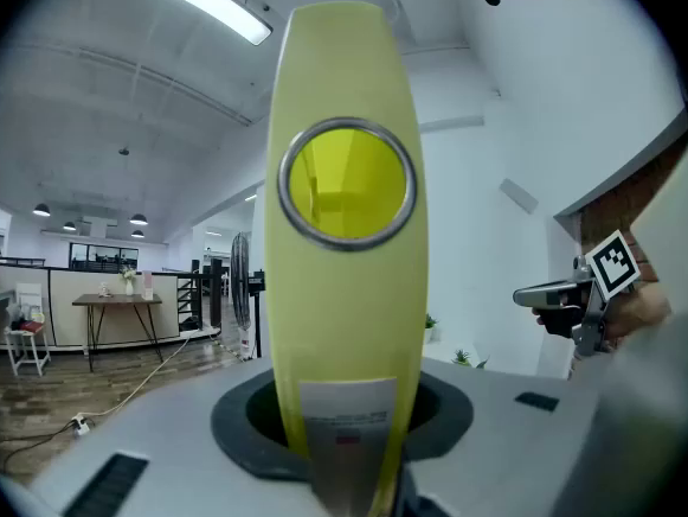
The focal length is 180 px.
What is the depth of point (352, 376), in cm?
6.1
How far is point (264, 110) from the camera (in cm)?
196.3
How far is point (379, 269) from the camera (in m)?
0.062
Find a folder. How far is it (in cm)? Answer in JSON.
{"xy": [341, 316], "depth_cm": 6.2}
